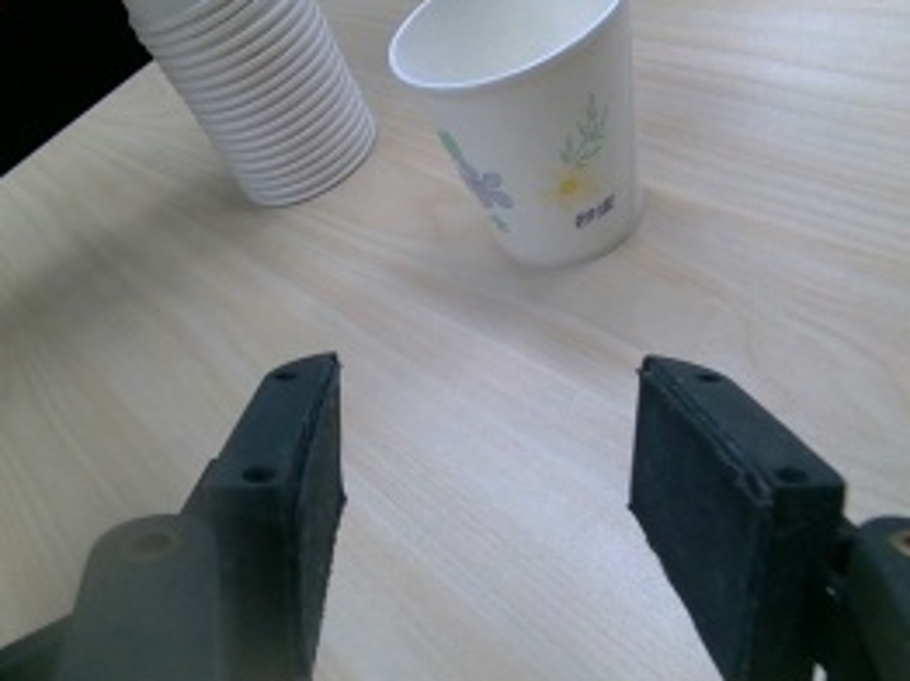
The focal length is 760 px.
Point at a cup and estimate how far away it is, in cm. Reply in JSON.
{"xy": [512, 46], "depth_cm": 25.1}
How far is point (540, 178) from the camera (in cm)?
22.3
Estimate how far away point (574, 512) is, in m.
0.200
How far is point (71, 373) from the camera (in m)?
0.332
